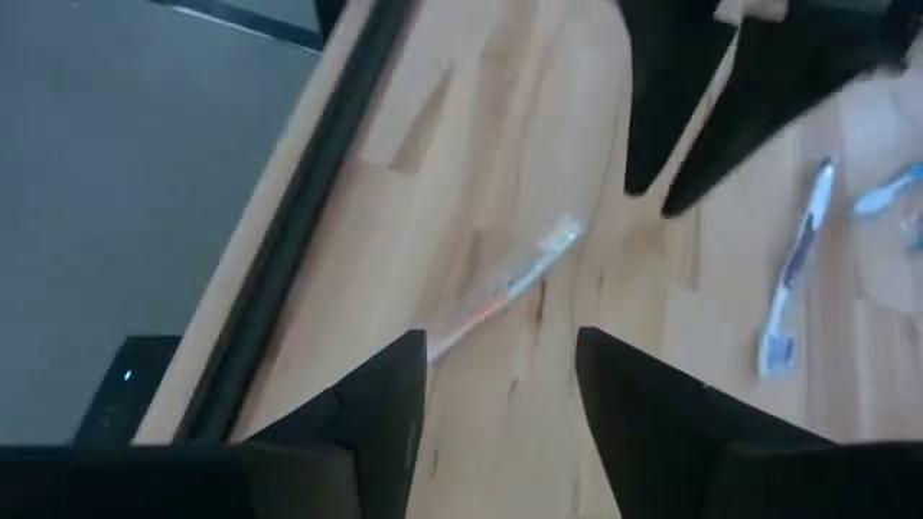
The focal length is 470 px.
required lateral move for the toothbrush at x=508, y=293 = right
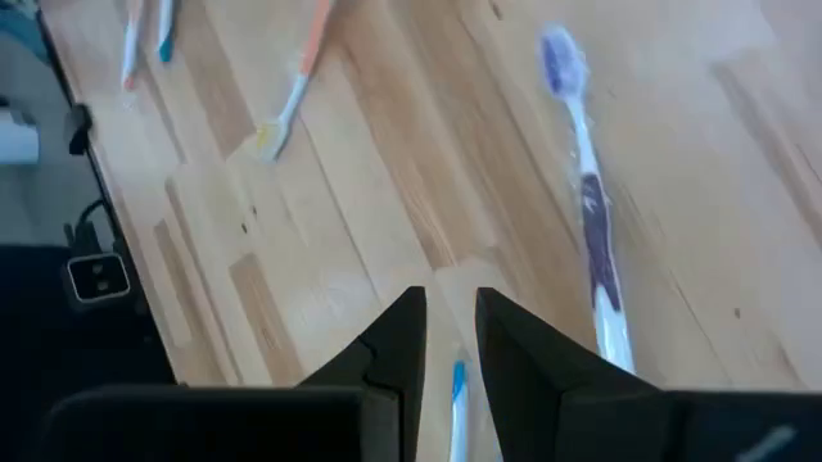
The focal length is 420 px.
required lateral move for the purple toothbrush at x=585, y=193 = right
